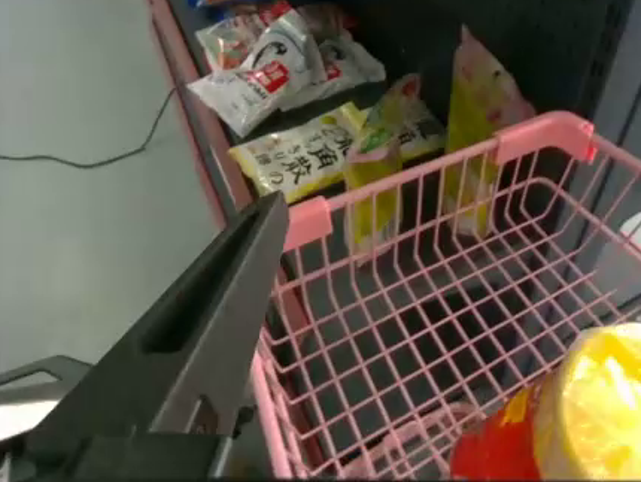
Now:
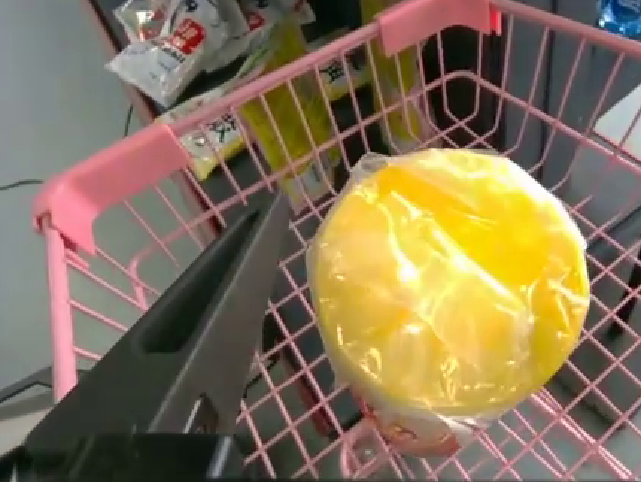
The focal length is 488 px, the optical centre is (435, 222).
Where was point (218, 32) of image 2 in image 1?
[301, 77]
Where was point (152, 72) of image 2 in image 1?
[235, 102]
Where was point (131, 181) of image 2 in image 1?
[287, 244]
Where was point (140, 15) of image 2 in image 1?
[222, 42]
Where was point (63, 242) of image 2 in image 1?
hidden
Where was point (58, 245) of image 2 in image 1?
hidden
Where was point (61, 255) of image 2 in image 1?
hidden
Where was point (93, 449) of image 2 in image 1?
on the gripper
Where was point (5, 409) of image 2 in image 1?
[9, 392]
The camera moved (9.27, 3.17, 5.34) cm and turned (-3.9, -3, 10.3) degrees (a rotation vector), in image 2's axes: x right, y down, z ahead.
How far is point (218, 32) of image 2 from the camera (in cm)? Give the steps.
In image 1: (301, 77)
Lens distortion: small
Without the rotation = (301, 77) rotated by (3.9, 3, -10.3) degrees = (299, 67)
Shift in x = 299 - 218 = 81 px
Pixels from centre = 299 - 435 = -136 px
Depth = (focal length × move right - pixels from centre × move ahead) / shift = (488 × 9.27 - (-136) × 5.34) / 81 = (4523.76 - (-726.24)) / 81 = 5250 / 81 = 64.8 cm
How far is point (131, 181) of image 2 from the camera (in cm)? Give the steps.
In image 1: (287, 244)
Lens distortion: small
Without the rotation = (287, 244) rotated by (3.9, 3, -10.3) degrees = (318, 234)
Shift in x = 318 - 131 = 187 px
Pixels from centre = 318 - 435 = -117 px
Depth = (focal length × move right - pixels from centre × move ahead) / shift = (488 × 9.27 - (-117) × 5.34) / 187 = (4523.76 - (-624.78)) / 187 = 5148.54 / 187 = 27.5 cm
